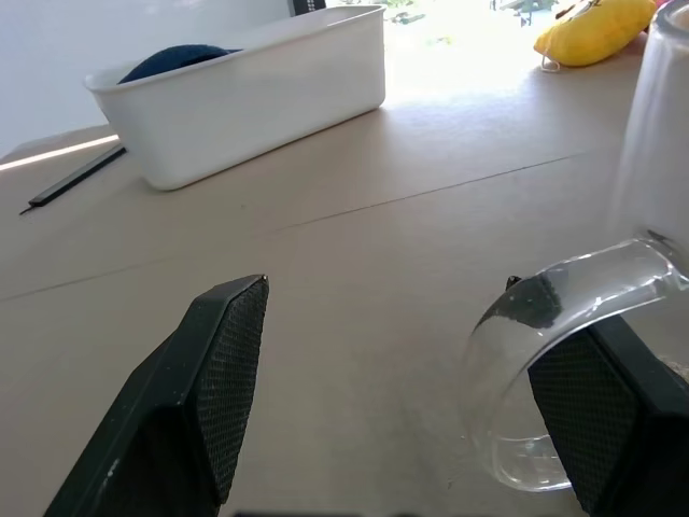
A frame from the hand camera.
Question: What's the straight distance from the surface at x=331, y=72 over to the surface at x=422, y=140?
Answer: 10.5 cm.

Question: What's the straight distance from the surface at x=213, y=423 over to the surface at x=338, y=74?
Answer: 35.6 cm.

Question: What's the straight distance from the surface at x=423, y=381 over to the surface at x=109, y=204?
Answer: 29.5 cm.

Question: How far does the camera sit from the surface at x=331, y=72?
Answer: 36.0 cm.

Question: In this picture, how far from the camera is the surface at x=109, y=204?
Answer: 33.1 cm.

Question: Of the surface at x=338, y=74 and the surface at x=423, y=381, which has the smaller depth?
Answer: The surface at x=423, y=381.

